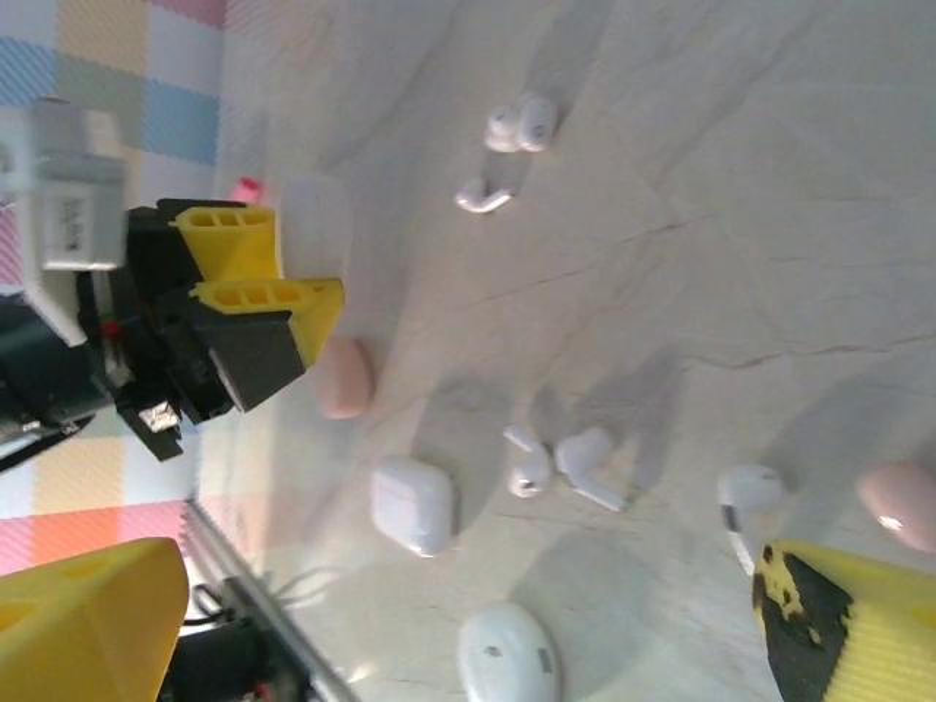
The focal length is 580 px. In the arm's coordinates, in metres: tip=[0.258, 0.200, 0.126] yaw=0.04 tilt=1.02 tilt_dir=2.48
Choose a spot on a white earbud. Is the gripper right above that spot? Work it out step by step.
White earbud: at (473, 198)
Spot straight below the gripper: (777, 503)
Error right in the picture ~ -0.126 m
Error up in the picture ~ 0.130 m
Picture right, in the arm's axes = (cos(yaw), sin(yaw)) = (cos(0.04), sin(0.04)) = (0.999, 0.040)
Picture up, in the arm's axes = (-sin(yaw), cos(yaw)) = (-0.040, 0.999)
Move = error right * picture right + error up * picture up = -0.126 * (0.999, 0.040) + 0.130 * (-0.040, 0.999) = (-0.131, 0.125) m
Goal = tip + move = (0.258, 0.200) + (-0.131, 0.125) = (0.127, 0.325) m
Distance to move = sqrt((-0.131)**2 + 0.125**2) = 0.181 m
Lined up (within 0.02 m)? 0.181 >= 0.02, so no
